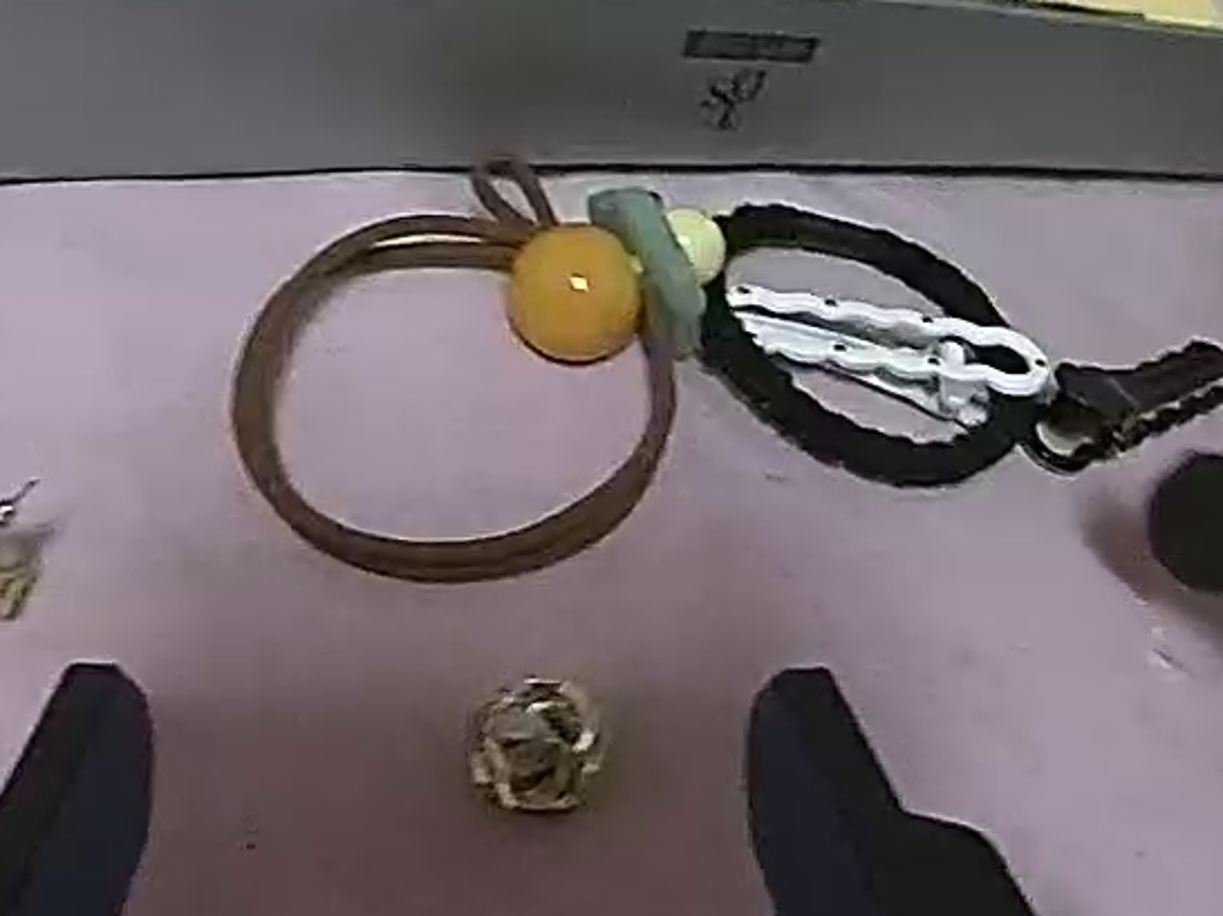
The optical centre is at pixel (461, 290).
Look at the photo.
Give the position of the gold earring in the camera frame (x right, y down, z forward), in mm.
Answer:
(9, 41, 139)
